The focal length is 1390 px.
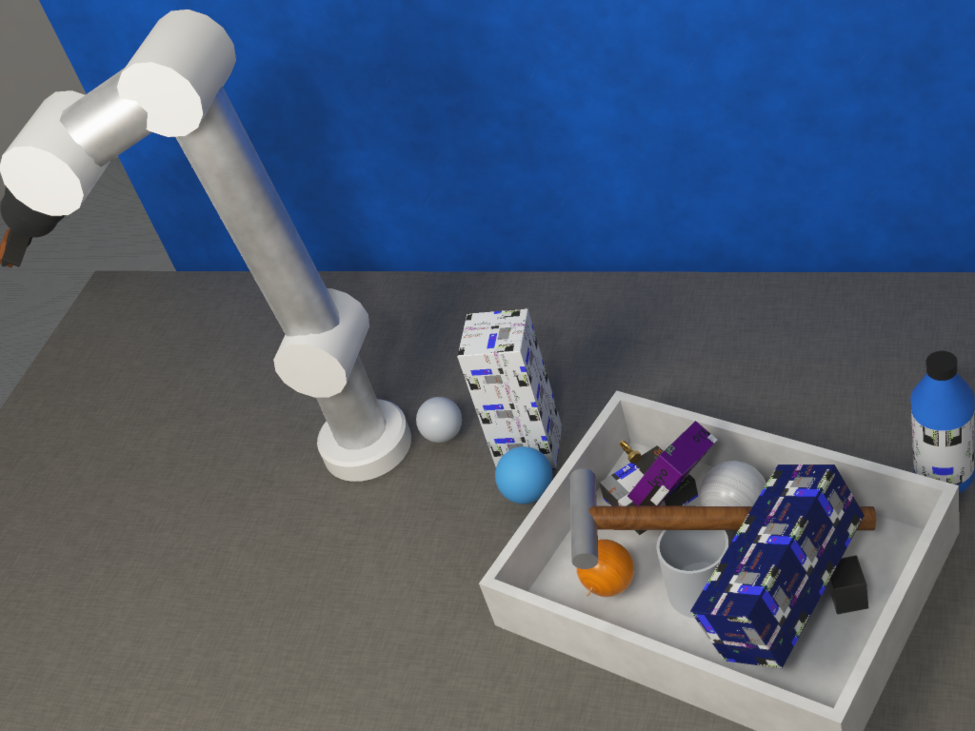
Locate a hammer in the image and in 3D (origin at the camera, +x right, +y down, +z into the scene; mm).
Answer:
(646, 518), at (162, 156, 1412)

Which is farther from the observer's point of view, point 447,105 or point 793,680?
point 447,105

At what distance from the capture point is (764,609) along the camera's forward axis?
4.219 feet

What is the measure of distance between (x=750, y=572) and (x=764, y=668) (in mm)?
131

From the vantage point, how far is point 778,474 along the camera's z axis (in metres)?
1.41

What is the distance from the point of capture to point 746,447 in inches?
60.35

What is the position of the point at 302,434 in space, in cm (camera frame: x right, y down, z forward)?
(-24.0, 9.0, 180.1)

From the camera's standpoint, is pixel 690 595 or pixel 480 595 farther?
pixel 480 595

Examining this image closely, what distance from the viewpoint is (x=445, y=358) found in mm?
1842

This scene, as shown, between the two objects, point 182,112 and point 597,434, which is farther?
point 597,434

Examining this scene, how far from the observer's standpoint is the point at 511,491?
62.44 inches

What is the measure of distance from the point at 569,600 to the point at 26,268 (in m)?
2.79

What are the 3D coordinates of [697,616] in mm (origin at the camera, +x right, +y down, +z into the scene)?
(199, 238, 1318)

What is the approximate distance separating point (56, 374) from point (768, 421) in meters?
1.03

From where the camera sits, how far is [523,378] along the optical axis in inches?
60.97

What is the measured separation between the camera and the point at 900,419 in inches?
62.26

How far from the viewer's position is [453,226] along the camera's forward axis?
2162 mm

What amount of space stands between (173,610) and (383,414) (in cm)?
34.2

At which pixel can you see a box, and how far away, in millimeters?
[778,564], 1304 millimeters
